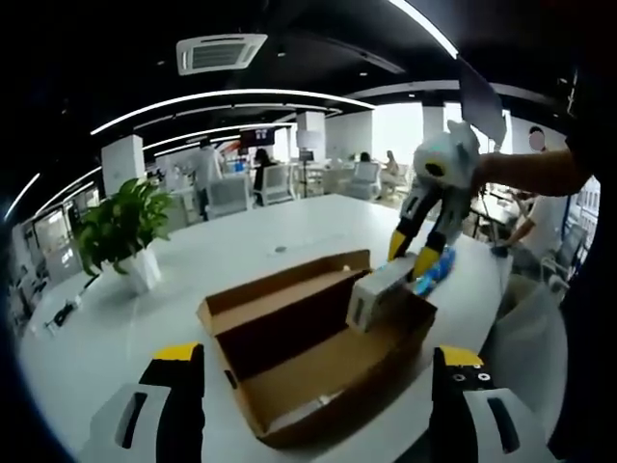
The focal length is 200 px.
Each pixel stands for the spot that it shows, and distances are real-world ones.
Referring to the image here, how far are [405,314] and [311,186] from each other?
15.547 ft

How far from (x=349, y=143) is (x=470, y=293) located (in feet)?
19.724

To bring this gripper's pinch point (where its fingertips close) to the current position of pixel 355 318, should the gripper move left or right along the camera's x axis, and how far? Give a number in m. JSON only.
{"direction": "right", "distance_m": 0.043}

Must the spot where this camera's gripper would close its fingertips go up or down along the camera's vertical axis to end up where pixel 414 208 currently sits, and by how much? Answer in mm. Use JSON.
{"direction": "up", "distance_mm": 109}

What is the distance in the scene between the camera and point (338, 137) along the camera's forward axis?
5.580 meters

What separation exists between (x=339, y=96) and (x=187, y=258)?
5.001 metres

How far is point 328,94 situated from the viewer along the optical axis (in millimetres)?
3832

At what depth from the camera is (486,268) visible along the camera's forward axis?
19.54 inches

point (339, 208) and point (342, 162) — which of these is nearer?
point (339, 208)

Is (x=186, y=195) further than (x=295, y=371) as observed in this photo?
Yes

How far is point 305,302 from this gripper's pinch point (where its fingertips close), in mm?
188

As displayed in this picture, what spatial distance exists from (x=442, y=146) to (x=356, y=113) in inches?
242.51

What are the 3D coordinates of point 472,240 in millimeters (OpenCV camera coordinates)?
(646, -54, 680)

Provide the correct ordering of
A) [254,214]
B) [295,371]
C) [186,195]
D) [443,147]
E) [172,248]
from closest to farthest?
[443,147], [295,371], [172,248], [254,214], [186,195]

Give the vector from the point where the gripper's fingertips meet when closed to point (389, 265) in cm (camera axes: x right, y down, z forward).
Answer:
(8.8, -3.6, 11.1)

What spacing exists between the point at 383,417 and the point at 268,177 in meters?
2.639

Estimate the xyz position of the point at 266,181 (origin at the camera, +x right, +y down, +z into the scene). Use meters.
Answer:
(-0.677, -0.919, 2.442)

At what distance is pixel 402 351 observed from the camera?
227 millimetres

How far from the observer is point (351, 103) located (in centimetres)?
437.5

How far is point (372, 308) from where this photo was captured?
0.650ft

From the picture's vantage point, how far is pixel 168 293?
0.446 metres

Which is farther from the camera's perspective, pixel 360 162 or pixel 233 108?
pixel 233 108

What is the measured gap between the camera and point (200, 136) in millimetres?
4997

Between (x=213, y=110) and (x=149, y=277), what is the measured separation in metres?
5.612

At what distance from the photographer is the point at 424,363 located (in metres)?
0.272

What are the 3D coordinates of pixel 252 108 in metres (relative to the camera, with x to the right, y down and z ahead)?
(-1.927, -4.154, 4.521)

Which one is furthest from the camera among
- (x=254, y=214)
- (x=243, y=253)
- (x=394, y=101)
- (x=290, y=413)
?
(x=394, y=101)
